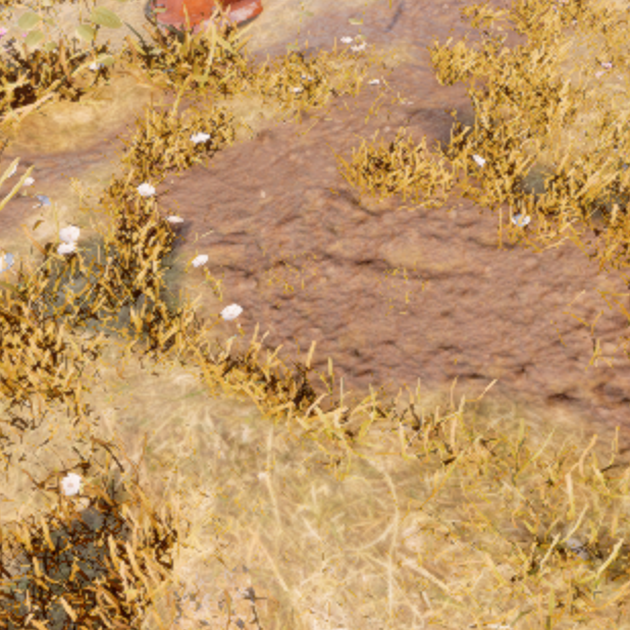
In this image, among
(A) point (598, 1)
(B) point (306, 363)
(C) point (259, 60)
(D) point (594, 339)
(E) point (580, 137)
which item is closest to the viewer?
(B) point (306, 363)

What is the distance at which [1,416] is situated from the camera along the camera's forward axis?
19.1 ft

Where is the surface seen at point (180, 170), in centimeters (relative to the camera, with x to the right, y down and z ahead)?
(-185, -196, 853)

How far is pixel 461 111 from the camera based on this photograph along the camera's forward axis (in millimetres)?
9484

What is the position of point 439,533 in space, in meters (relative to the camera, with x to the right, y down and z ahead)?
(0.82, 1.49, 4.73)

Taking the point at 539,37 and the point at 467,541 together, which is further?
the point at 539,37

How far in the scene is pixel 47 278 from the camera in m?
7.07

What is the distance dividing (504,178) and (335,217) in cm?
197

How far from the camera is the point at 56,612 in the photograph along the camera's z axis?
4725 millimetres

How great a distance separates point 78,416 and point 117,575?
5.54 ft

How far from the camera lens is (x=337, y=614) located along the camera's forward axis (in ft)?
14.5

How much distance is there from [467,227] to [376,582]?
437cm

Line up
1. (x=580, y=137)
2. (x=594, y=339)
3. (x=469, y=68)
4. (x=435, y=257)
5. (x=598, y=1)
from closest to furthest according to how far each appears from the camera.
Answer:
(x=594, y=339) → (x=435, y=257) → (x=580, y=137) → (x=469, y=68) → (x=598, y=1)

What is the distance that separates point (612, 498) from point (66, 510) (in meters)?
4.02

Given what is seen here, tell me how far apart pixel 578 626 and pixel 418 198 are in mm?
5013

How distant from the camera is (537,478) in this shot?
5.14 meters

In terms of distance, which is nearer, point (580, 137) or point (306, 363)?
point (306, 363)

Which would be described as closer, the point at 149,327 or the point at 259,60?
the point at 149,327

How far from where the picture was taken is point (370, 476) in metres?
5.02

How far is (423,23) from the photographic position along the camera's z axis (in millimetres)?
12337

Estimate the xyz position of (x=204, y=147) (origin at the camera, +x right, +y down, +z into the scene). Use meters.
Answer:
(-1.64, -2.44, 9.20)

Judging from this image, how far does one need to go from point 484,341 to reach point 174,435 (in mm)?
3150

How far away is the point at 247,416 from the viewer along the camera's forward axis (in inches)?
216
